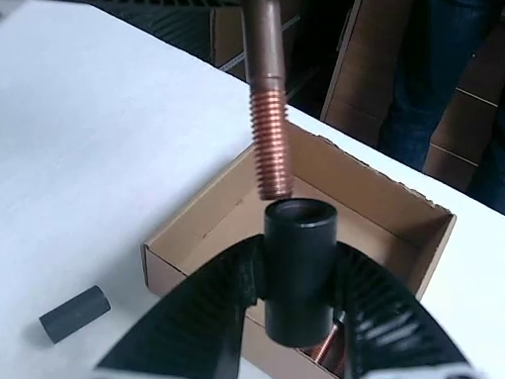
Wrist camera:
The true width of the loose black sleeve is 17 millimetres.
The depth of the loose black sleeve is 261 millimetres.
